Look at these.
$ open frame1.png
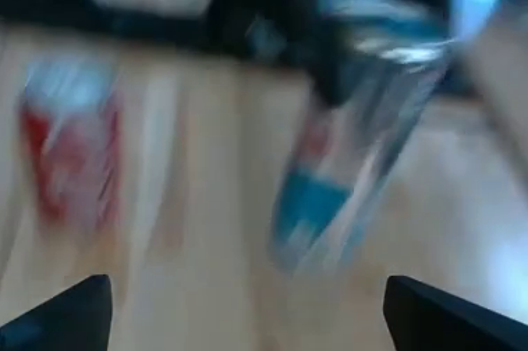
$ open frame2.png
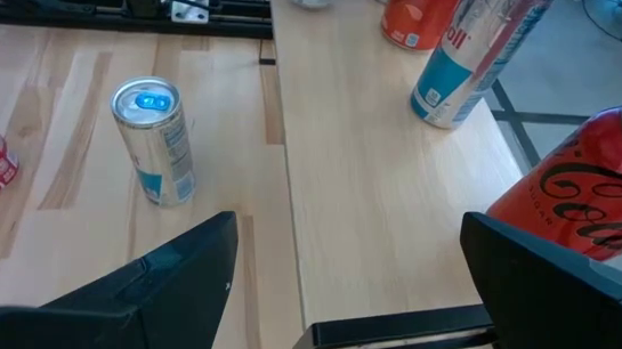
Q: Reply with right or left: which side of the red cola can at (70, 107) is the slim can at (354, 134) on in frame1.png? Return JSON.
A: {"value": "right"}
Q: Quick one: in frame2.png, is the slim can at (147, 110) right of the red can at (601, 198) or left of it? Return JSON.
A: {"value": "left"}
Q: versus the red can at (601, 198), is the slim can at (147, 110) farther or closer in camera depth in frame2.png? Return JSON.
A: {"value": "farther"}
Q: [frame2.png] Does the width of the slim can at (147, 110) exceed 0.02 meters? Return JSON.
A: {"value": true}
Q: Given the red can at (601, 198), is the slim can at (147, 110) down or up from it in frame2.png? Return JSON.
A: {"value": "up"}
